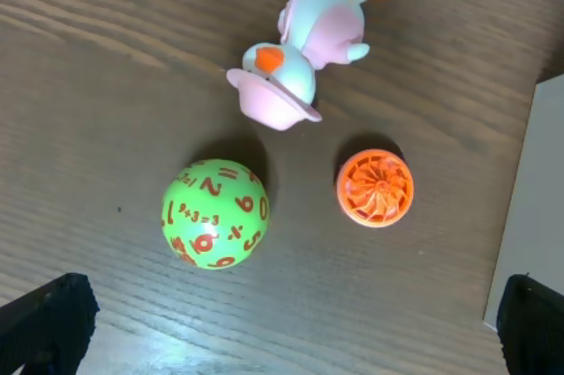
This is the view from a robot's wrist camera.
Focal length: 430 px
Prompt: The orange ridged ball at pixel (375, 185) is on the left or the right of the end effector?
Response: right

Prompt: Must the end effector translate rightward to align with the green numbered ball at pixel (215, 215)? (yes/no)
Response: no

Prompt: remaining end effector advance to the green numbered ball at pixel (215, 215)? Roughly is fine. Write numbers in words.
Response: twelve centimetres

Prompt: Compute the distance between the fingertips and the pink duck toy at pixel (299, 55). Roughly is fine. Write numbers in words.
Response: nineteen centimetres

